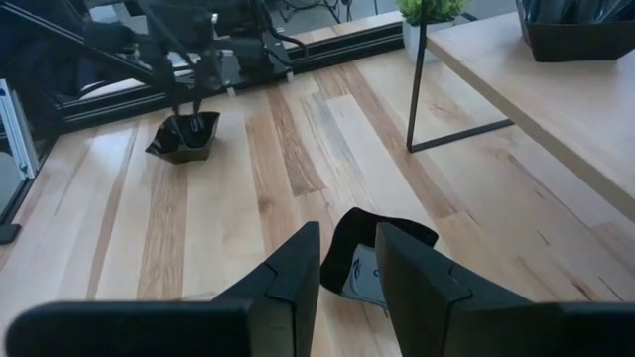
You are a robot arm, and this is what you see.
point (619, 186) camera depth (metres) = 0.161
point (285, 283) depth value (metres) = 0.065
straight-line distance point (285, 283) to point (409, 263) (metres) = 0.030
farther from lens, point (431, 61) or point (568, 214) = point (431, 61)
camera-to-point (612, 165) distance (metres) = 0.170
point (455, 86) distance from viewpoint (metres) = 0.492
camera-to-point (409, 263) distance (metres) = 0.076
